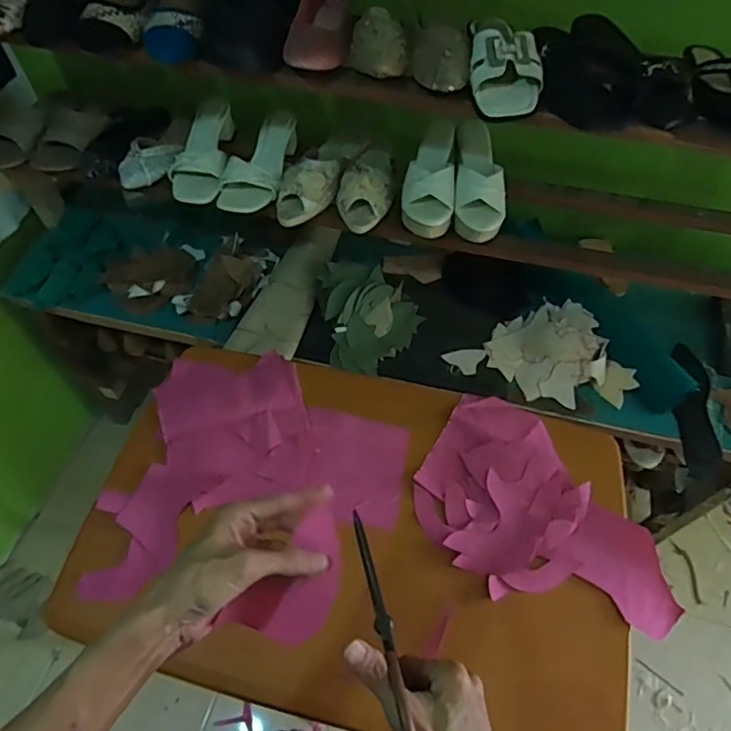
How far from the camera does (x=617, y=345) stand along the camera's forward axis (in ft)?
3.492

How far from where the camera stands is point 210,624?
42.8 cm

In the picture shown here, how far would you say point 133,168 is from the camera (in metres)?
0.923

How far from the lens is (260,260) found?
1150 millimetres

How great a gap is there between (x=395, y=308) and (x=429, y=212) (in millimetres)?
254

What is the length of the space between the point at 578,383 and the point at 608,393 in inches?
2.75

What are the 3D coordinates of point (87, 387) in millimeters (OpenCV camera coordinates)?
(-714, 56, 1428)

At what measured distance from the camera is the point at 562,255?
0.930 metres

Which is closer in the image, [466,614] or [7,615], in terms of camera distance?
[466,614]

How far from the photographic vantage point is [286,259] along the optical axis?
3.656 feet

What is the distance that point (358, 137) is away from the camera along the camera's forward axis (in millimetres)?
1012

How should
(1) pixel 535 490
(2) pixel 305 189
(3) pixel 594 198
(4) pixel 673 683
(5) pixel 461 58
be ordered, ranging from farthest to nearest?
(4) pixel 673 683 > (3) pixel 594 198 > (2) pixel 305 189 > (1) pixel 535 490 > (5) pixel 461 58

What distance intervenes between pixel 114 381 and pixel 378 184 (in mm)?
945

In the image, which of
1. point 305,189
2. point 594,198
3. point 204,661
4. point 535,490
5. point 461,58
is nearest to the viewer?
point 204,661

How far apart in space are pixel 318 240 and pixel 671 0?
2.358 feet

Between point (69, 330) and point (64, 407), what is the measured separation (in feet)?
0.768

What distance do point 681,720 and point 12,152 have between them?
1764 millimetres

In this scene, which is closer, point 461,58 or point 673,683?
point 461,58

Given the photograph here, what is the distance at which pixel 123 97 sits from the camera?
3.468 ft

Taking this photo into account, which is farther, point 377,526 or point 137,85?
point 137,85

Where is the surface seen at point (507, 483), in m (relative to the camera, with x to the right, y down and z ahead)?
(0.207, 0.172, 0.808)

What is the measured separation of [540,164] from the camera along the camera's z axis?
977 millimetres

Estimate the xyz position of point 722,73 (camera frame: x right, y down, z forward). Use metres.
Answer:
(0.463, -0.378, 0.721)
